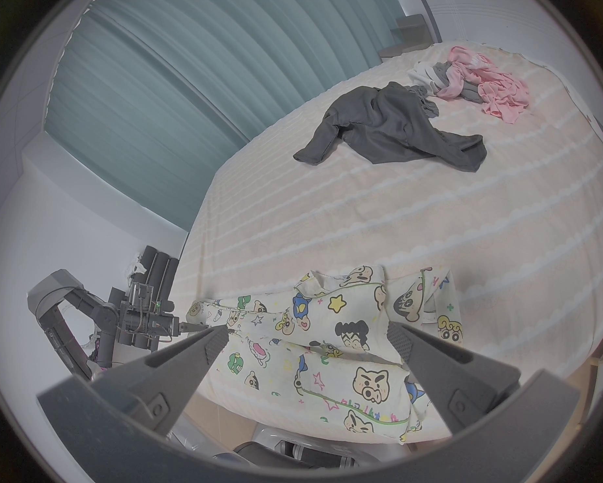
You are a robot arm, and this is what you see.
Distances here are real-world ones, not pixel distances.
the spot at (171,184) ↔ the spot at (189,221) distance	0.647m
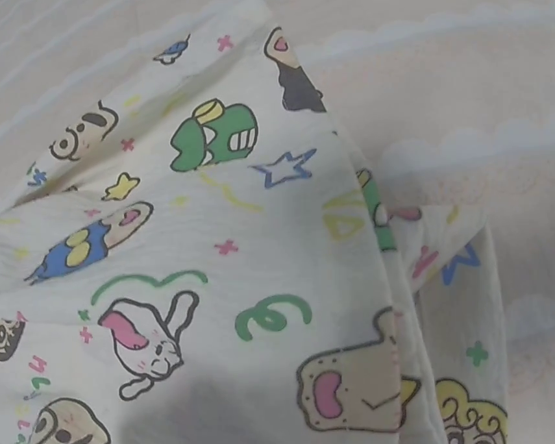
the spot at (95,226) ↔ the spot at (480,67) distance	0.201m
